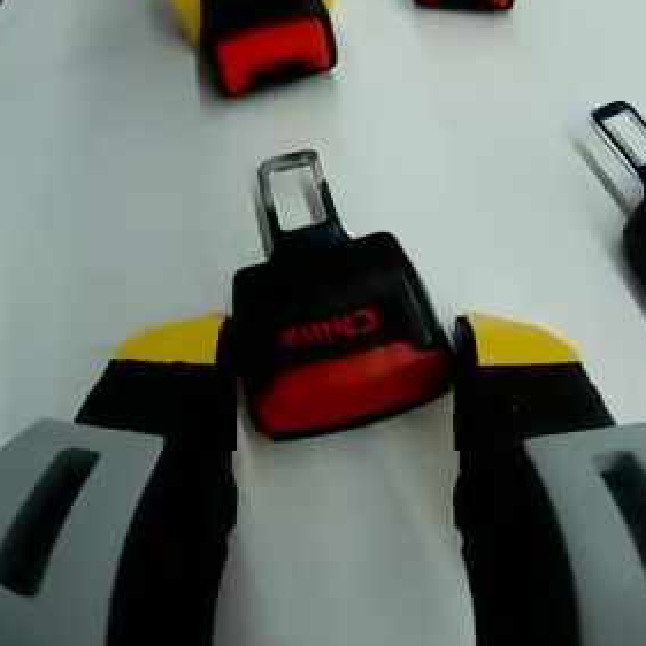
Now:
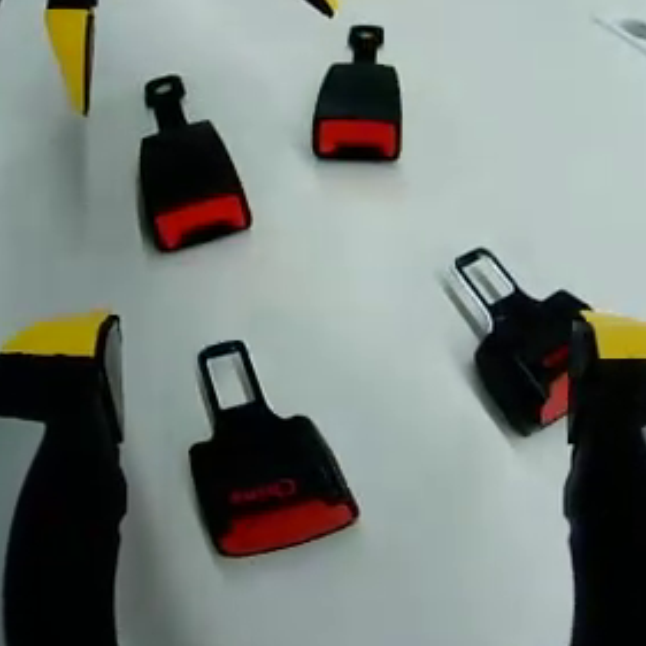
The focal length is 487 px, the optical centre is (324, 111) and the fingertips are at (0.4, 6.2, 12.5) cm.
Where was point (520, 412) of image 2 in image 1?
out of view
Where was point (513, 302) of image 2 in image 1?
out of view
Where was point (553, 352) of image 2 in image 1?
out of view
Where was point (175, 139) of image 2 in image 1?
out of view
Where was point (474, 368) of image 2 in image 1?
[621, 248]
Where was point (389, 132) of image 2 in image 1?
out of view
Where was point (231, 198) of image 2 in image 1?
[312, 24]
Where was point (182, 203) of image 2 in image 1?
[250, 28]
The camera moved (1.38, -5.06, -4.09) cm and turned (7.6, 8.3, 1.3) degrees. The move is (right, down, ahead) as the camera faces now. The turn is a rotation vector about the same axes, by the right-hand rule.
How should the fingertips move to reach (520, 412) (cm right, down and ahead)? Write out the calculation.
In image 1: out of view, so can't triangulate
Depth ~ 15.3 cm
Right of the camera ~ 7.7 cm
Down from the camera ~ 11.8 cm
Offset = (right, down, depth) - fingertips = (7.7, 11.8, 15.3) - (0.4, 6.2, 12.5) = (7.3, 5.6, 2.8) cm
Is that point where the fingertips would close? no
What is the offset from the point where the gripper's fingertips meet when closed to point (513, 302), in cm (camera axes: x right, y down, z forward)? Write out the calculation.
In image 1: out of view, so can't triangulate
Depth ~ 18.9 cm
Right of the camera ~ 8.3 cm
Down from the camera ~ 8.3 cm
Offset = (right, down, depth) - fingertips = (8.3, 8.3, 18.9) - (0.4, 6.2, 12.5) = (7.9, 2.1, 6.4) cm
Is that point where the fingertips would close? no
